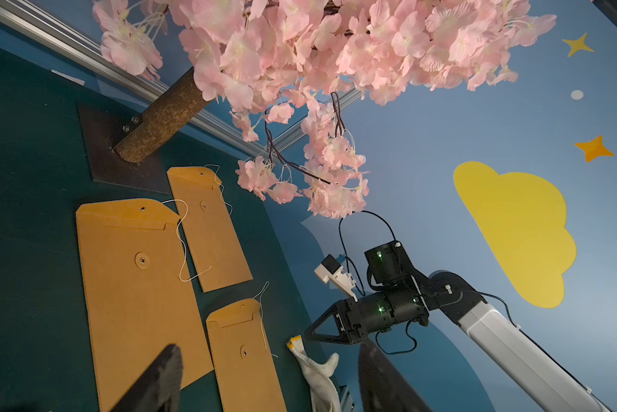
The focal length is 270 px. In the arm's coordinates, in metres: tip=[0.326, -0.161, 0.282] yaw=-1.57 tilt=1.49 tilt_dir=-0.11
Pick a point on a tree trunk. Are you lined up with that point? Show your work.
Tree trunk: pixel (176, 106)
Spot straight below the gripper: below the image
Error right in the image ≈ -0.061 m
Error up in the image ≈ 0.337 m
Image right, in the arm's axes = (cos(yaw), sin(yaw)) = (cos(-1.57), sin(-1.57)) = (0.001, -1.000)
Image up, in the arm's axes = (-sin(yaw), cos(yaw)) = (1.000, 0.001)
Move = error right * image right + error up * image up = -0.061 * (0.001, -1.000) + 0.337 * (1.000, 0.001) = (0.337, 0.061) m
Target = tip + move = (0.326, -0.161) + (0.337, 0.061) = (0.663, -0.100) m
Length of the move = sqrt(0.337^2 + 0.061^2) = 0.342 m
Lined up (within 0.02 m)? 0.342 >= 0.02, so no
